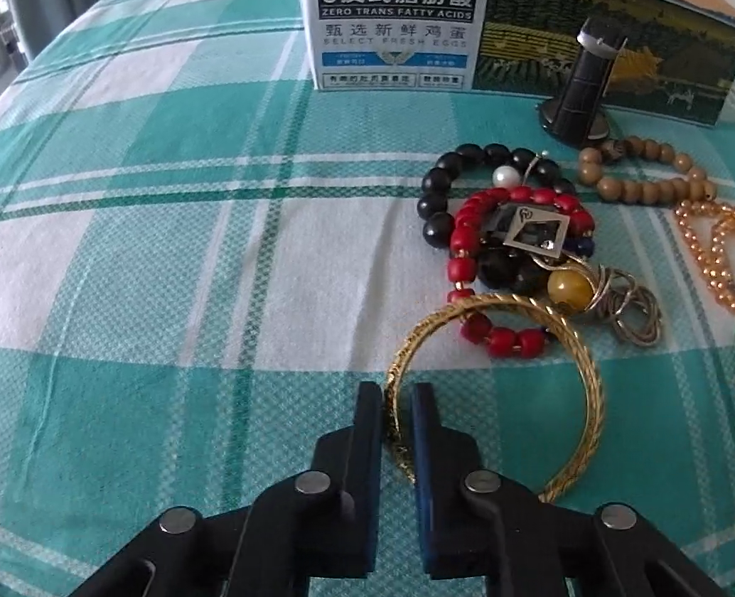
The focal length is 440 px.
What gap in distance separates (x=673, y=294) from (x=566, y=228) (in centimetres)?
6.3

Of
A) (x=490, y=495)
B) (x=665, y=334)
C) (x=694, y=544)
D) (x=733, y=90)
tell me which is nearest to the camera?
(x=490, y=495)

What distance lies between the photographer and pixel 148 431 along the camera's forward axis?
0.409 feet

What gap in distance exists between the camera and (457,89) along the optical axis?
8.70 inches

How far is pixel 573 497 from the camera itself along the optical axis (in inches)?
4.41

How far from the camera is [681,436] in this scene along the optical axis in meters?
0.12

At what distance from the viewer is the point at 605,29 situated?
0.466 ft

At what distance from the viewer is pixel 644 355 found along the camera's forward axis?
0.447ft

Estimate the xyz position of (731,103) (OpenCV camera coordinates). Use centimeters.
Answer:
(30.3, -16.3, 24.6)

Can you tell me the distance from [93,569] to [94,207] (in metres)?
0.16

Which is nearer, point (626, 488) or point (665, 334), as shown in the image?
point (626, 488)

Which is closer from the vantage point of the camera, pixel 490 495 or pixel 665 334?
pixel 490 495

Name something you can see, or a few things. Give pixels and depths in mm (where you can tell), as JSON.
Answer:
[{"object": "red bead bracelet", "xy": [471, 241]}, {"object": "gold bangle", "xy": [592, 384]}, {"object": "plaid bedspread", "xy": [148, 241], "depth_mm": 166}]

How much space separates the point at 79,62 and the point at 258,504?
1.271ft

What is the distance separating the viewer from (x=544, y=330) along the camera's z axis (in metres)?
0.14

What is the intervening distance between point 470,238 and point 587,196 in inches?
3.07

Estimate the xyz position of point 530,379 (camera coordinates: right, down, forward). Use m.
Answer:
(0.052, 0.026, 0.134)

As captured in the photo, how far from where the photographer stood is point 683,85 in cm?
19.8
